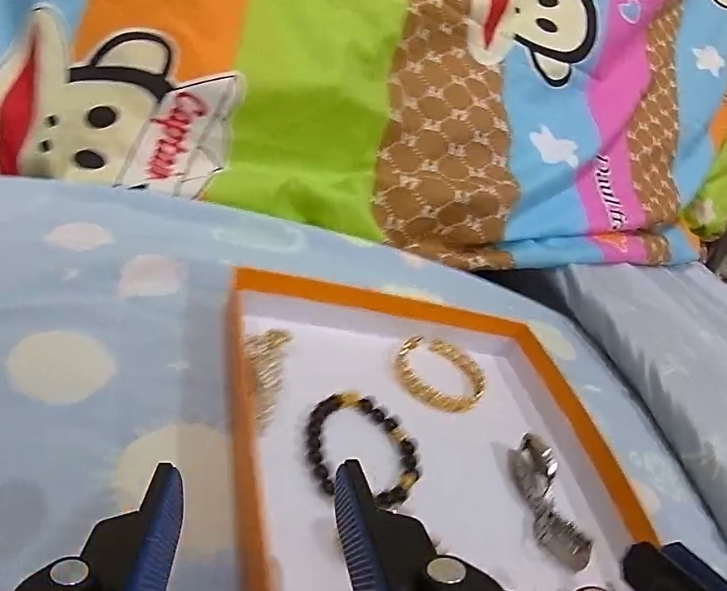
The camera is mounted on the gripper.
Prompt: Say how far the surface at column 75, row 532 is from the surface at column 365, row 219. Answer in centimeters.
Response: 33.2 cm

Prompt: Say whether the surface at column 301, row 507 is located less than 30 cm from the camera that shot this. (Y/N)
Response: Y

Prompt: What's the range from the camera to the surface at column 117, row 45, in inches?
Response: 13.2 in

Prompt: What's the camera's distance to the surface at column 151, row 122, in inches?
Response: 14.6 in

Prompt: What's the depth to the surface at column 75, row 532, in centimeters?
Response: 14.2 cm

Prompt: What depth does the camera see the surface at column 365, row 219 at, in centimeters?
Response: 42.4 cm

